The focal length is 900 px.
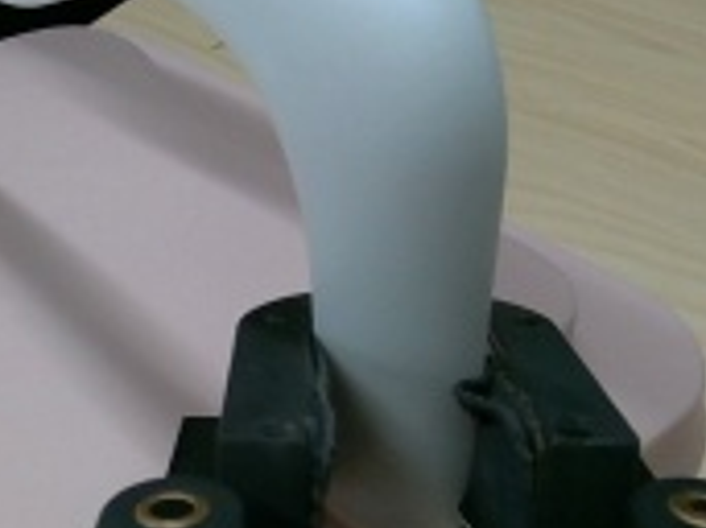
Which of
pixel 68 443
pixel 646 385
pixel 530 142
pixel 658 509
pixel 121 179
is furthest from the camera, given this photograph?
pixel 530 142

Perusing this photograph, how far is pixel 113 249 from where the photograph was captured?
0.520 ft

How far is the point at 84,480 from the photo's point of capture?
104mm

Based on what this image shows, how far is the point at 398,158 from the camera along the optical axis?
3.08 inches

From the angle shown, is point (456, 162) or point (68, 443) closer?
point (456, 162)

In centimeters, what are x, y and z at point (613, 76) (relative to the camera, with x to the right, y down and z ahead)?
(12.6, -9.1, 45.0)

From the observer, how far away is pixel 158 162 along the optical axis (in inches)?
7.01

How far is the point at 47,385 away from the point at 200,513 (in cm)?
6.4

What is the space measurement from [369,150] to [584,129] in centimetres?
36.6

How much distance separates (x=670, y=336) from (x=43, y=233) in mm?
116

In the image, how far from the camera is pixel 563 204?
395mm

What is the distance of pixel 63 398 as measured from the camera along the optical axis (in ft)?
0.39

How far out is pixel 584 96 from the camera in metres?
0.44

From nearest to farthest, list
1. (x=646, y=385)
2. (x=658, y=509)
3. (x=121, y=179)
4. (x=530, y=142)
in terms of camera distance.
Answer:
(x=658, y=509) → (x=646, y=385) → (x=121, y=179) → (x=530, y=142)

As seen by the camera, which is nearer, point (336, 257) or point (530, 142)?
point (336, 257)

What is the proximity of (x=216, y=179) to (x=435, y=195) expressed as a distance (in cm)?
9.8

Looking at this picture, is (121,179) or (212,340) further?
(121,179)

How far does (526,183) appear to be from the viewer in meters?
0.41

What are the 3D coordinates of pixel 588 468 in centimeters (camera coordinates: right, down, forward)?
(1.9, 1.7, 7.4)

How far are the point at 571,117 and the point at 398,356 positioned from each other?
0.37 meters

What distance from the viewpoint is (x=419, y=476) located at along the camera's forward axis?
0.09m

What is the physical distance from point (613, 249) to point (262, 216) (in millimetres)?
240

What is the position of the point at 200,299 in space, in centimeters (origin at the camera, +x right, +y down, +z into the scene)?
(-2.5, 0.6, 14.2)
